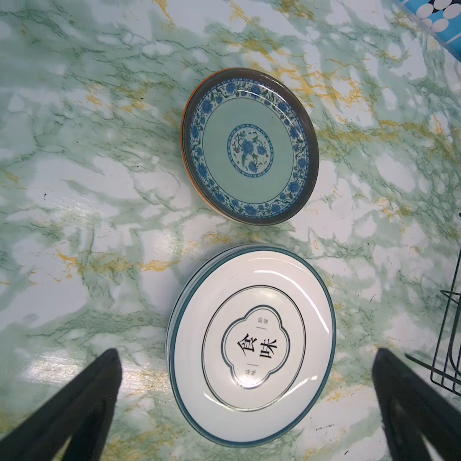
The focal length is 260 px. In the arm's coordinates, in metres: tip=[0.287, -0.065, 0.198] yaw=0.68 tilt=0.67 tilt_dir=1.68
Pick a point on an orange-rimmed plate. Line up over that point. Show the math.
Orange-rimmed plate: pixel (188, 124)
Spot straight below the gripper: (170, 283)
Gap right in the image ≈ 0.006 m
Gap up in the image ≈ 0.141 m
Image right, in the arm's axes = (cos(yaw), sin(yaw)) = (cos(0.68), sin(0.68)) = (0.778, 0.629)
Image up, in the arm's axes = (-sin(yaw), cos(yaw)) = (-0.629, 0.778)
Move = gap right × image right + gap up × image up = 0.006 × (0.778, 0.629) + 0.141 × (-0.629, 0.778) = (-0.084, 0.113) m
Goal = tip + move = (0.287, -0.065) + (-0.084, 0.113) = (0.203, 0.048) m
Length of the move = √((-0.084)² + 0.113²) = 0.141 m
Lined up before the move (within 0.02 m)? 0.141 ≥ 0.02, so no
